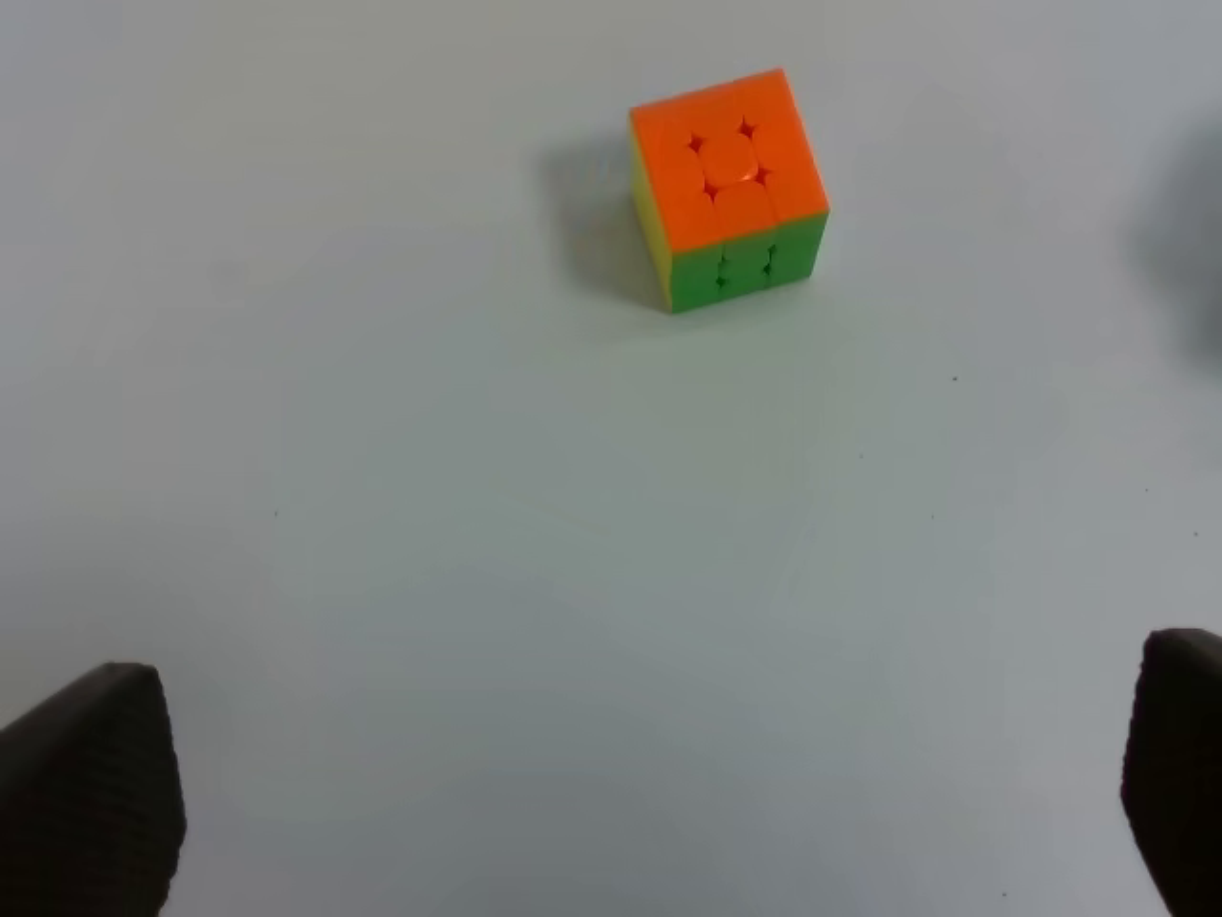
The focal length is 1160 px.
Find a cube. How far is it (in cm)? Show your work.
Location: (728, 186)
Edges: (700, 89), (755, 288)
Apparent size = √((755 − 700)² + (288 − 89)²) = 206 px
True size ≈ 7.1 cm
Depth = focal length × true size / apparent size = 1160 × 7.1 / 206 = 40.0 cm
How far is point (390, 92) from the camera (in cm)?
44.7
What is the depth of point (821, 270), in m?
0.428
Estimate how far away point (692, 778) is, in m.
0.391
